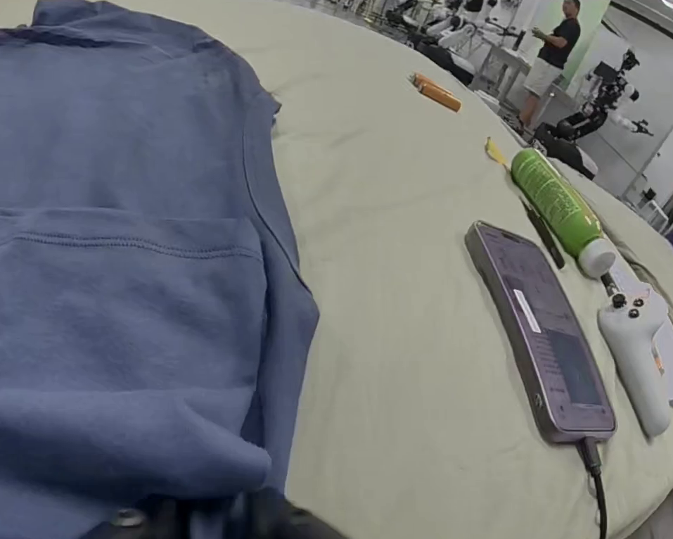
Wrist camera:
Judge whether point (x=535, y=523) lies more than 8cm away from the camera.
Yes.
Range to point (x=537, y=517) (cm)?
16.4cm.
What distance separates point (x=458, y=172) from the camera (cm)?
38.8cm.
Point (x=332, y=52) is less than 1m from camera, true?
Yes.
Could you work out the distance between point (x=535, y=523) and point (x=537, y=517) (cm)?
0.4cm.
